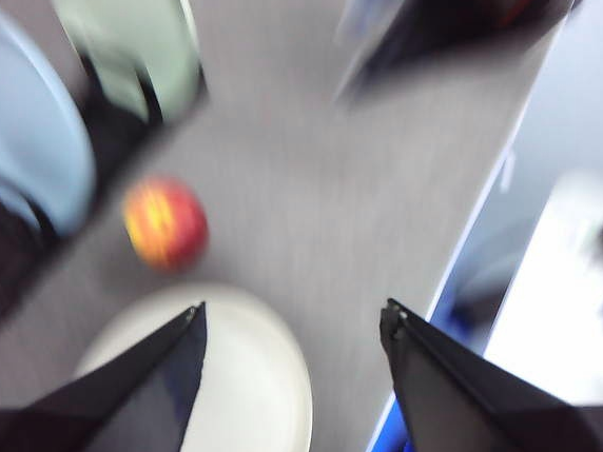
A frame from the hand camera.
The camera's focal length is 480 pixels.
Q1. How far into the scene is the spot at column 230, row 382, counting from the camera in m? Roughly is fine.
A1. 0.42 m

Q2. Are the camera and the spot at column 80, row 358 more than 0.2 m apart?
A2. Yes

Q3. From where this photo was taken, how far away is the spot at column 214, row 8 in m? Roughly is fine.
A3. 0.66 m

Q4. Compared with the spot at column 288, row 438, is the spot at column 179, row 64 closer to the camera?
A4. No

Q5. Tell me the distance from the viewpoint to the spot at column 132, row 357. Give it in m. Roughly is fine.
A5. 0.10 m

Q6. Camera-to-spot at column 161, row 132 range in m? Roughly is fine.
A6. 0.56 m

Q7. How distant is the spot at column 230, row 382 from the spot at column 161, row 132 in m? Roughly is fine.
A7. 0.30 m

